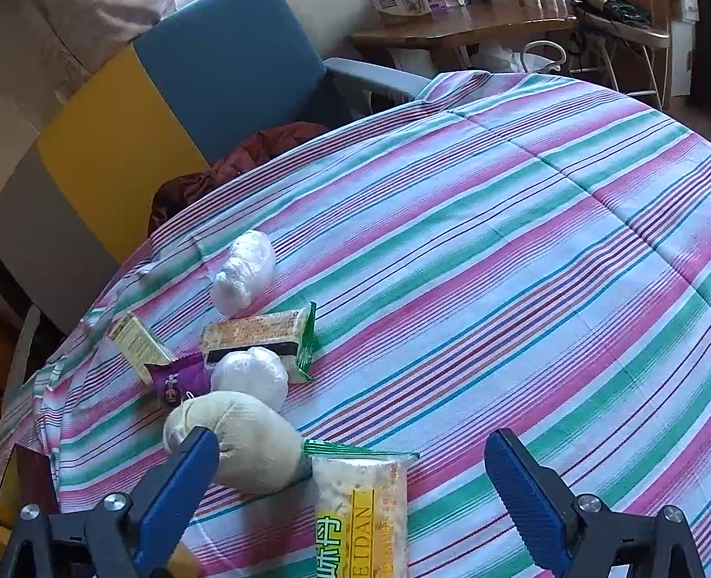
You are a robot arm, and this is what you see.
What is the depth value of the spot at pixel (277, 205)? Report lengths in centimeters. roughly 35.4 cm
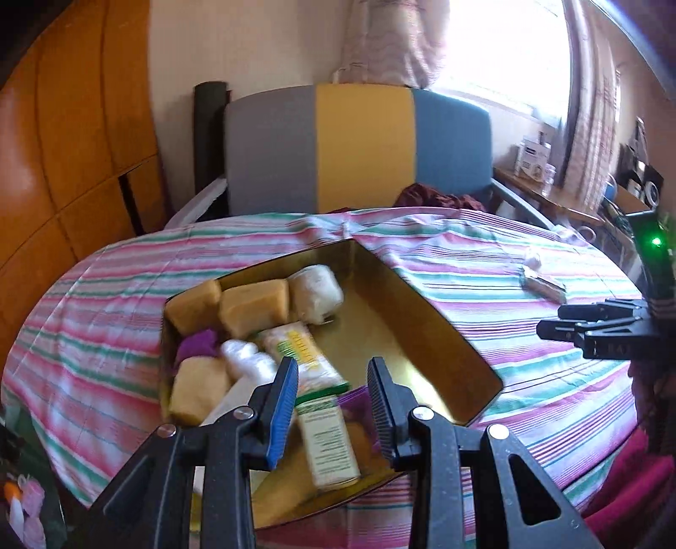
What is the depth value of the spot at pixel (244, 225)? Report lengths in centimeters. roughly 50.6 cm
